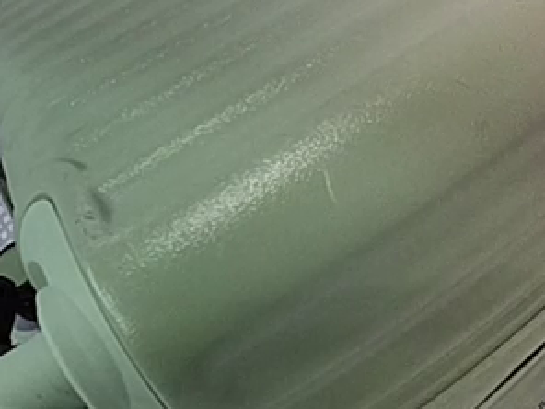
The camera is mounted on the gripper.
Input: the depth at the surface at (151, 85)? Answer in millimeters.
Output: approx. 208mm
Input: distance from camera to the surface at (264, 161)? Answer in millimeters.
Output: approx. 159mm
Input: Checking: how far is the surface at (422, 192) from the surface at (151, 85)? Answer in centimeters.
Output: approx. 10.1cm
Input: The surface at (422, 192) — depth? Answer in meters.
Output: approx. 0.157m
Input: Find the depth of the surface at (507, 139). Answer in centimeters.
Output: approx. 16.4cm
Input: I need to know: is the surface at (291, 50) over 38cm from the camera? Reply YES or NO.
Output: NO
